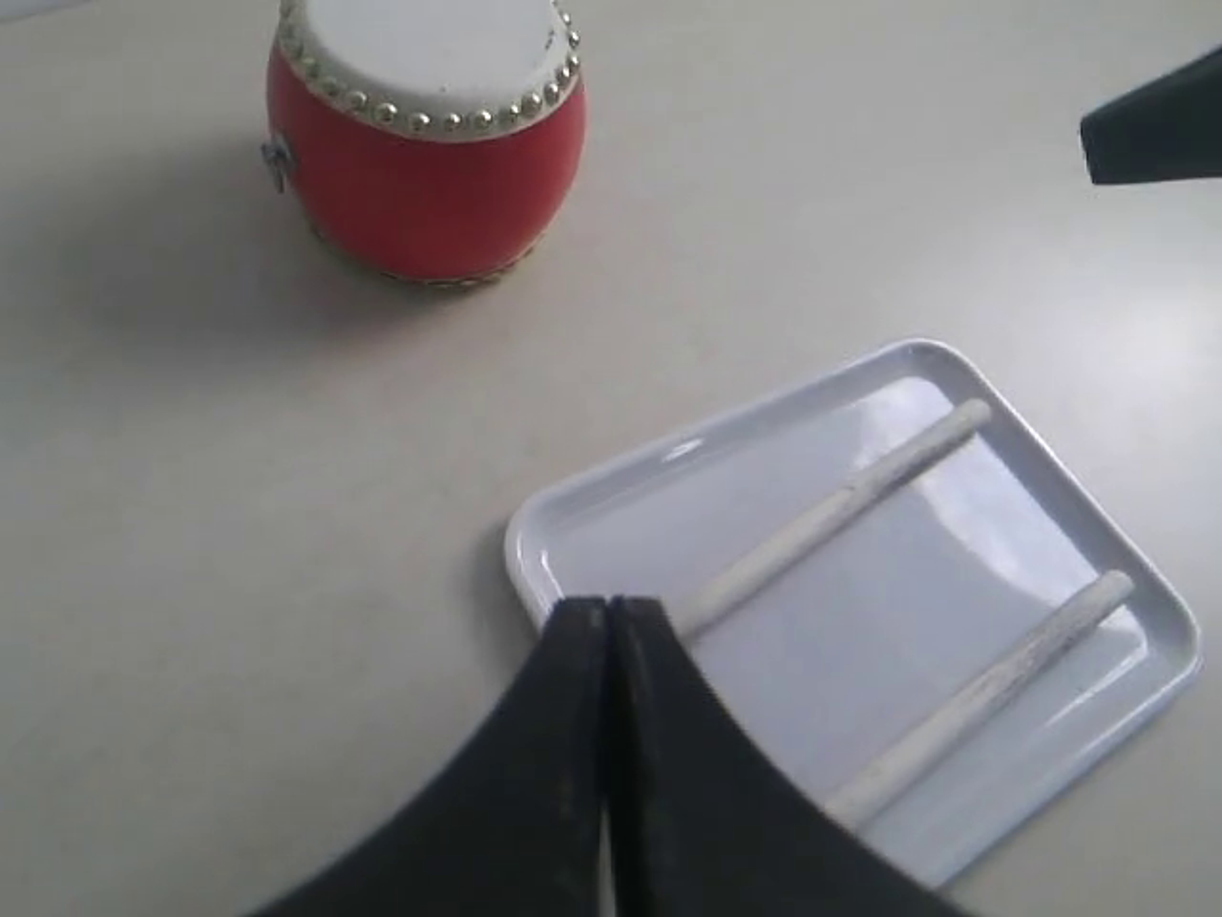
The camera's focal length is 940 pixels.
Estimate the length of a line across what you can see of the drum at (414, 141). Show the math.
Actual span ≈ 13.2 cm
Endpoints: (268, 141), (581, 141)
Apparent span = 581 - 268 = 313 px
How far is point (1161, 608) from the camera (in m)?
0.415
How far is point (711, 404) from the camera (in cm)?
43.9
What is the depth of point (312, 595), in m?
0.358
